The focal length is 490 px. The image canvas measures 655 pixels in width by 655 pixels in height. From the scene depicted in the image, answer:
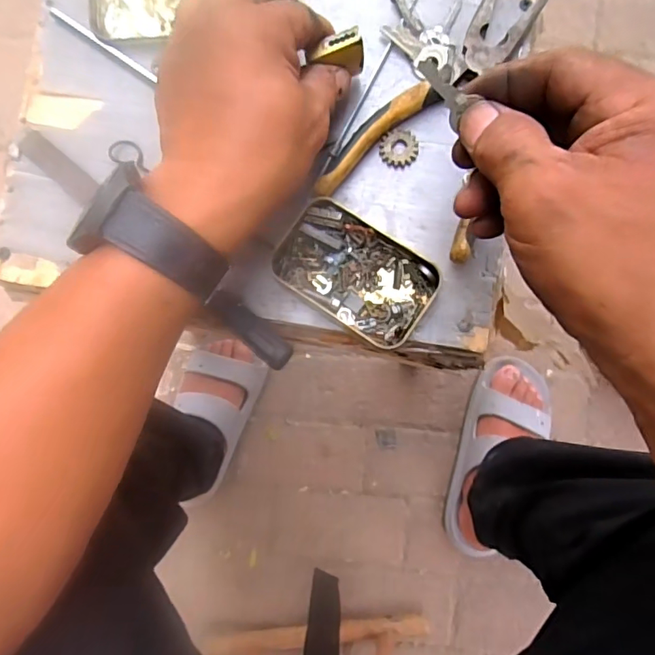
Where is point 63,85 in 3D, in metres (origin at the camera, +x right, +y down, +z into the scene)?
(-0.178, -0.163, 0.333)

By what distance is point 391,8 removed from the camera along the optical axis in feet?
1.06

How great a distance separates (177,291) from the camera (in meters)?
0.22

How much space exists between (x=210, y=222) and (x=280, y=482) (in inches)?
23.33

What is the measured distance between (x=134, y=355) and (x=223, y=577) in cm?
62.5

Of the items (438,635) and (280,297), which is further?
(438,635)

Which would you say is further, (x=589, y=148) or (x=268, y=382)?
(x=268, y=382)

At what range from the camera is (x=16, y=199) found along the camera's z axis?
0.33 m

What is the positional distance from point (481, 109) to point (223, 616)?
2.449 feet

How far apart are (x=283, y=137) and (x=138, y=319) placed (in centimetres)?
10.6

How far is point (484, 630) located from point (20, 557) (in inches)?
27.25

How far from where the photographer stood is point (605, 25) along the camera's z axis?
74.3 centimetres

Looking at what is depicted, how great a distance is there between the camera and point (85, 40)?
331 millimetres

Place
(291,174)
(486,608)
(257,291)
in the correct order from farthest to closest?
(486,608) → (257,291) → (291,174)

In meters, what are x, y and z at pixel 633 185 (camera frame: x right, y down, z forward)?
(0.102, -0.047, 0.165)

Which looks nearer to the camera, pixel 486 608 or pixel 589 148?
pixel 589 148

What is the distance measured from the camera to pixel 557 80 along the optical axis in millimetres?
193

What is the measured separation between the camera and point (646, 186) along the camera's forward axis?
0.538ft

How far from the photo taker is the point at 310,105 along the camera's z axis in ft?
0.79

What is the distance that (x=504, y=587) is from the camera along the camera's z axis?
2.257 feet

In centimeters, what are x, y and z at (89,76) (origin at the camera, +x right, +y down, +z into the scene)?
(-15.9, -16.8, 33.0)

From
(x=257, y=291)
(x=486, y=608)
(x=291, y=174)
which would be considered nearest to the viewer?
(x=291, y=174)

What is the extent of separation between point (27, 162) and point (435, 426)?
600 millimetres
